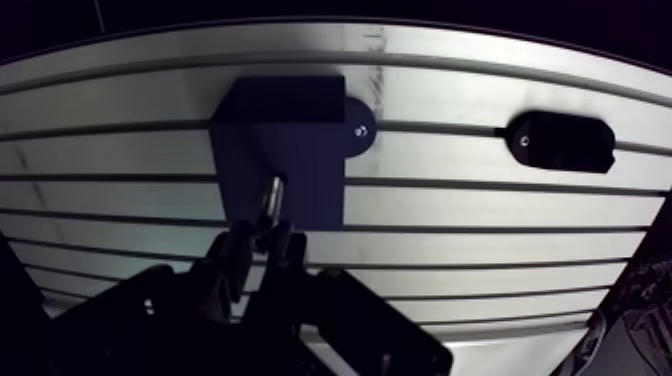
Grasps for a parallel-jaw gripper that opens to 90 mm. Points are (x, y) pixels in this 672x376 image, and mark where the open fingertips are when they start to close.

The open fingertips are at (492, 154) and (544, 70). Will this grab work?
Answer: No

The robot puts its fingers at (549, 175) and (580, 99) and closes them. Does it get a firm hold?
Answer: Yes

